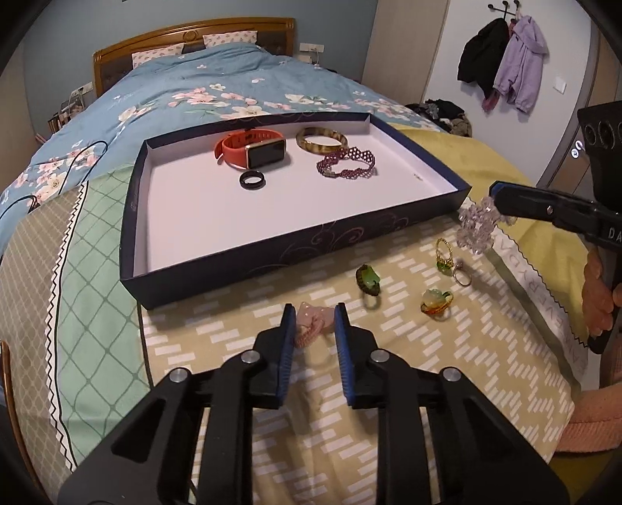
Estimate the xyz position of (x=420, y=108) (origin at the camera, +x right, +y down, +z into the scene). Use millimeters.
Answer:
(798, -1068, 1437)

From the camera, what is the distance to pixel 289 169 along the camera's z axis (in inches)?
8.82

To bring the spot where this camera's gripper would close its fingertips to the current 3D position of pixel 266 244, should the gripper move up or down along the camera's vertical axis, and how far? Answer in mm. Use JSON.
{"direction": "up", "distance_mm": 38}

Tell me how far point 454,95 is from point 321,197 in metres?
1.951

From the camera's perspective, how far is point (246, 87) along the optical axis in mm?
740

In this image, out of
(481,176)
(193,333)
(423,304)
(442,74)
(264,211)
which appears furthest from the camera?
(442,74)

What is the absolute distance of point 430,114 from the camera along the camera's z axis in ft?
4.478

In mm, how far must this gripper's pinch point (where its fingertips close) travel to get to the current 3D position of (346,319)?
29

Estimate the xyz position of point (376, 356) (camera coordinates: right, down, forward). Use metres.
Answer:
(0.022, 0.037, 0.076)

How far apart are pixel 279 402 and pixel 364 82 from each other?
9.574 ft

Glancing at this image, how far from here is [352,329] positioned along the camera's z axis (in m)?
0.098

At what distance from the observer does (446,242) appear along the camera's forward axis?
19.1 centimetres

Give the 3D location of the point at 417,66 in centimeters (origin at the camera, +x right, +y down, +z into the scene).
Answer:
(91.3, -161.5, 148.7)

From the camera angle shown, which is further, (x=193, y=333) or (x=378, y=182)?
(x=378, y=182)

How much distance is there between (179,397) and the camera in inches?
2.14

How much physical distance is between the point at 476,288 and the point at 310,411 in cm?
15.7

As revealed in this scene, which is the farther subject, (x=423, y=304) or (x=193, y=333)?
(x=423, y=304)

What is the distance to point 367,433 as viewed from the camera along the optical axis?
0.304 ft

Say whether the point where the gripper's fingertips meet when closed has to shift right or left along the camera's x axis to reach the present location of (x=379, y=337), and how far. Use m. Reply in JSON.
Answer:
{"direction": "right", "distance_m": 0.039}

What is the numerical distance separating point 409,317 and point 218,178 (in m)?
0.196

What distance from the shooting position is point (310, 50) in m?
1.752

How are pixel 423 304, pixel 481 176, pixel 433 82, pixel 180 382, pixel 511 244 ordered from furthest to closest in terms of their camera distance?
pixel 433 82 → pixel 481 176 → pixel 511 244 → pixel 423 304 → pixel 180 382

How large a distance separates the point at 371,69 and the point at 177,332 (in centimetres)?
282.2

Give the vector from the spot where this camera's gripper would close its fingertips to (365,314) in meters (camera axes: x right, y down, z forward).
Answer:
(0.032, 0.004, 0.008)

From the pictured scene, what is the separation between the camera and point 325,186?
8.42 inches

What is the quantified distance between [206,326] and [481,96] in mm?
1979

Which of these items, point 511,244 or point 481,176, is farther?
point 481,176
